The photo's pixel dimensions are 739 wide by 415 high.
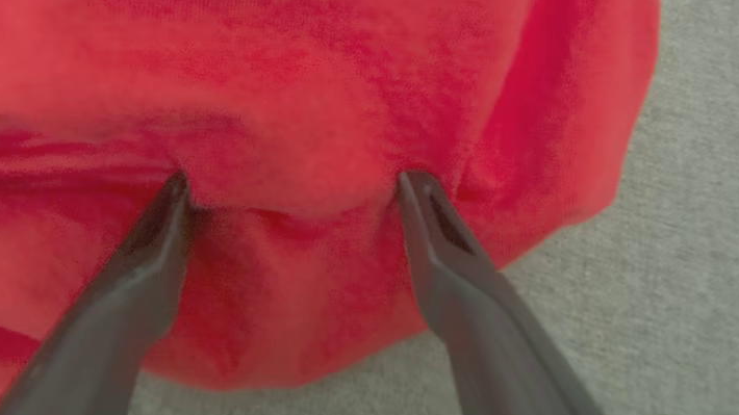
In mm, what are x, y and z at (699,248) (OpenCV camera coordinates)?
(70, 8, 120)

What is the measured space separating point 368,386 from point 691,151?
9.2 cm

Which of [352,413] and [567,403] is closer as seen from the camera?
[567,403]

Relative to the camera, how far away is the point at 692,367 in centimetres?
11.3

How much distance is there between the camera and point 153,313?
0.076 metres

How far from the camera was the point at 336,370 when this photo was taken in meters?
0.102

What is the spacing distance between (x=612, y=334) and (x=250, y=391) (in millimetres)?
72

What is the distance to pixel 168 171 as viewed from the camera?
0.093m

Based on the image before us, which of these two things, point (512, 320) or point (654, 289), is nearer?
point (512, 320)

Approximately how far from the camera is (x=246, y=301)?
3.86 inches

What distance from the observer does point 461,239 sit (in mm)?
87

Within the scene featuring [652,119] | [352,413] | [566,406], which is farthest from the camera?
[652,119]

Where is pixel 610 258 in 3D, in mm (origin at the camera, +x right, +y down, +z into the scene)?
(50, 10, 117)

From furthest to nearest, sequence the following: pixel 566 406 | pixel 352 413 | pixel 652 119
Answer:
pixel 652 119 > pixel 352 413 > pixel 566 406

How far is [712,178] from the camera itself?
126 mm

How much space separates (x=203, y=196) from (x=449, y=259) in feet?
0.152

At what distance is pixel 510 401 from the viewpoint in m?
0.068

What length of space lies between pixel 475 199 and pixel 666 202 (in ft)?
0.150

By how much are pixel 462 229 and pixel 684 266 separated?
0.060 metres

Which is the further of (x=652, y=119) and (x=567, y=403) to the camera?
(x=652, y=119)

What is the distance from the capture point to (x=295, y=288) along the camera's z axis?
0.318 ft

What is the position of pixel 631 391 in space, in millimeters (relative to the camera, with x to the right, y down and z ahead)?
(49, 35, 110)
